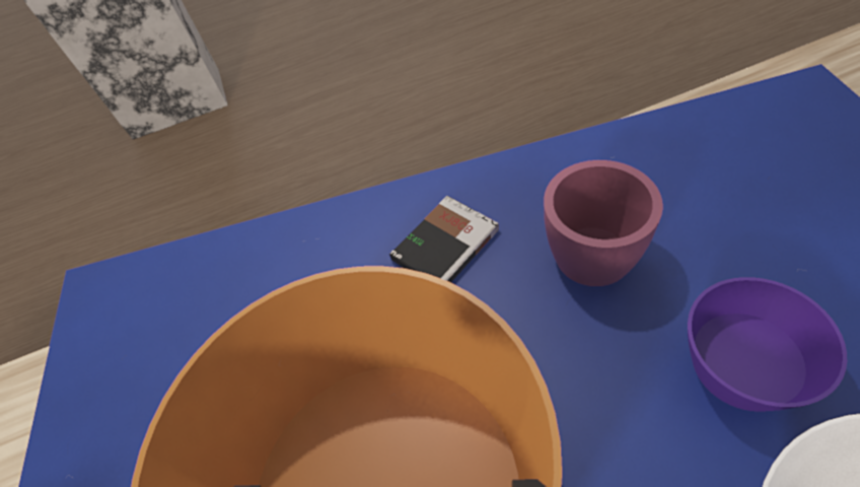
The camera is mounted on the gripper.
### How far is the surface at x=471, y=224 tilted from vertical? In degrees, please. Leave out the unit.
90

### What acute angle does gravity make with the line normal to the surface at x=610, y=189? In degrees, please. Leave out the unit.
84

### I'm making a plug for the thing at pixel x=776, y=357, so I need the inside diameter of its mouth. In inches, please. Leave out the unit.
2

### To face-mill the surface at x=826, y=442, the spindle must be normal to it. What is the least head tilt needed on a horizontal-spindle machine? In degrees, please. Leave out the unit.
24

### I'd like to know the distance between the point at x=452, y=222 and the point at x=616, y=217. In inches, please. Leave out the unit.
4

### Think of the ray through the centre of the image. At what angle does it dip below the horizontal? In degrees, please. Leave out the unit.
53

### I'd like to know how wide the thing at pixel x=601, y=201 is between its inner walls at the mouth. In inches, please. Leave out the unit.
2

